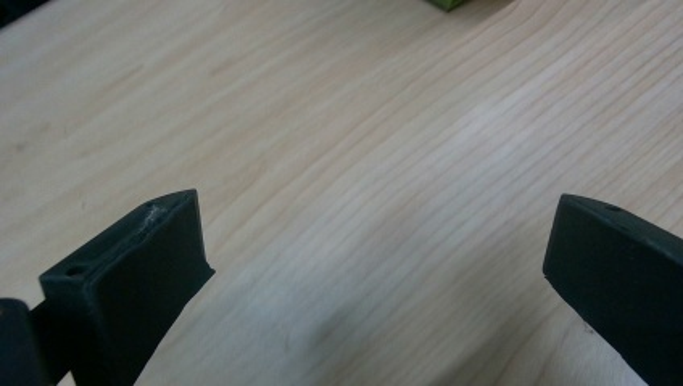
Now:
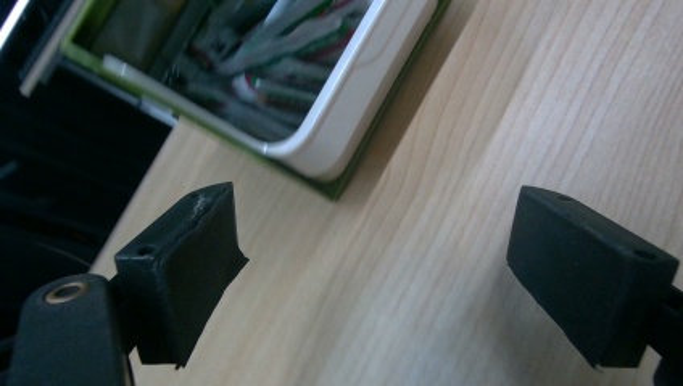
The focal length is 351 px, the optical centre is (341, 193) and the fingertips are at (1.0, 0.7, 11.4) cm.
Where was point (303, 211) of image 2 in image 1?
[394, 17]
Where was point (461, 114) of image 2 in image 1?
out of view
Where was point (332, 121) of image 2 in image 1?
out of view
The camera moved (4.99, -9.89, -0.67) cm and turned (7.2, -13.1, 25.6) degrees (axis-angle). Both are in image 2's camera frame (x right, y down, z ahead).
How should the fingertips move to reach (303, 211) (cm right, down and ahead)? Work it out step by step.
In image 1: (394, 17)
Lens distortion: small
Without the rotation = (394, 17) rotated by (-7.2, 13.1, -25.6) degrees = (400, 40)
Parallax in y = 40 - 211 = -171 px
Pixels from centre = 40 - 193 = -153 px
Depth = (focal length * move down - pixels from centre * move ahead) / parallax = (351 * (-9.89) - (-153) * (-0.67)) / (-171) = (-3471.39 - 102.51) / (-171) = -3573.9 / (-171) = 20.9 cm
Right of the camera = (x - centre x) * depth / focal length = (303 - 341) * 20.9 / 351 = -2.3 cm
Down from the camera = (y - centre y) * depth / focal length = (211 - 193) * 20.9 / 351 = 1.1 cm
From the fingertips = (right, down, depth) - fingertips = (-2.3, 1.1, 20.9) - (1.0, 0.7, 11.4) = (-3.3, 0.4, 9.5) cm
Between the fingers? no
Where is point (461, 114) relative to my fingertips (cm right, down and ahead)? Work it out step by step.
In image 1: out of view, so can't triangulate
Depth by eye: about 16.2 cm
Right of the camera = (x - centre x) * depth / focal length = (461 - 341) * 16.2 / 351 = 5.5 cm
Down from the camera = (y - centre y) * depth / focal length = (114 - 193) * 16.2 / 351 = -3.6 cm
From the fingertips = (right, down, depth) - fingertips = (5.5, -3.6, 16.2) - (1.0, 0.7, 11.4) = (4.5, -4.3, 4.8) cm
Between the fingers? no
